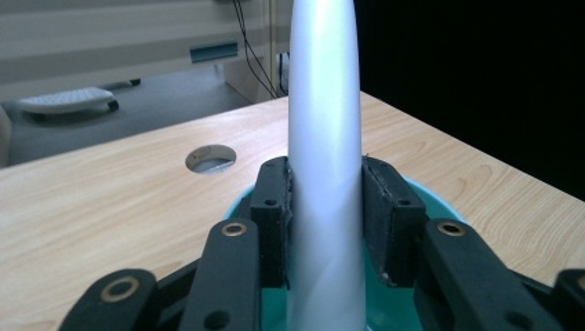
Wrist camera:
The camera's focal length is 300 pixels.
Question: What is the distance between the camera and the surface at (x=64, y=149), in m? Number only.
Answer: 1.290

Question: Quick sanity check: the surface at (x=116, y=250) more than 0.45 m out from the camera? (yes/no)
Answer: no

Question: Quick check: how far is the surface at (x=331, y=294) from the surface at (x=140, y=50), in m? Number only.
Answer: 1.250

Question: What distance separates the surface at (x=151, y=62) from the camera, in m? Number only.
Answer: 1.136

